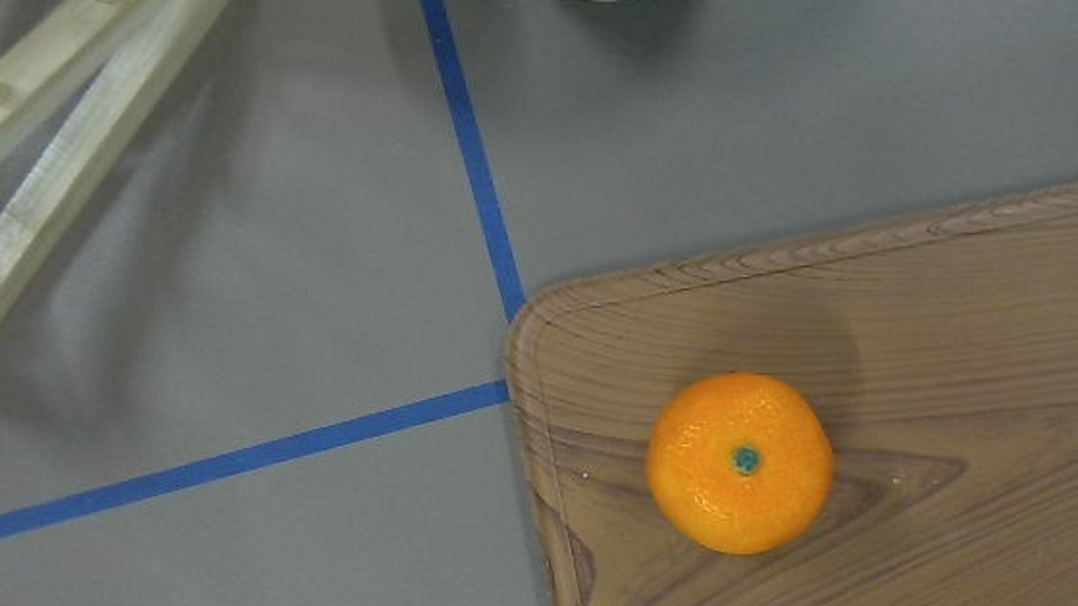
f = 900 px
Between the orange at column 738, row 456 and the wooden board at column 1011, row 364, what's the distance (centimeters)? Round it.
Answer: 14 centimeters
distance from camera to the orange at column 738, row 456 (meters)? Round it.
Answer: 0.33 meters
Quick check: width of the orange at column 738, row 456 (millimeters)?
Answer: 68 millimeters
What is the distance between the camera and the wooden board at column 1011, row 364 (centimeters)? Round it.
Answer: 38 centimeters
